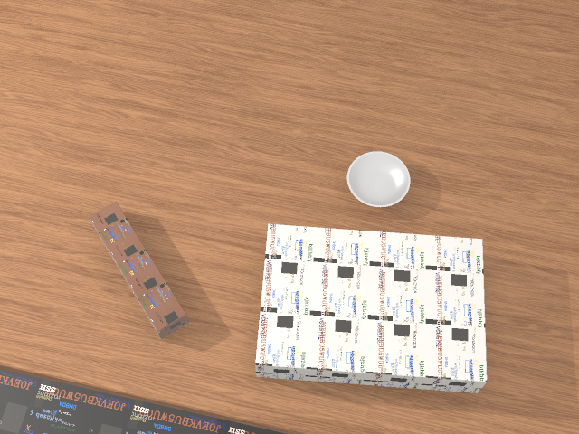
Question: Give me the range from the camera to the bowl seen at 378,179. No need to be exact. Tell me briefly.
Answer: Close to 1.3 meters.

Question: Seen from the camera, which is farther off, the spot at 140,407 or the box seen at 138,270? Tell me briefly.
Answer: It's the spot at 140,407.

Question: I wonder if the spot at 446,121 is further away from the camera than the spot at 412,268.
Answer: yep

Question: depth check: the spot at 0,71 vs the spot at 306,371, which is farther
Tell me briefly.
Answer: The spot at 0,71, by depth.

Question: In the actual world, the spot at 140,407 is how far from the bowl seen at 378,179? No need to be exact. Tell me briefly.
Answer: Best guess: 1.0 meters.

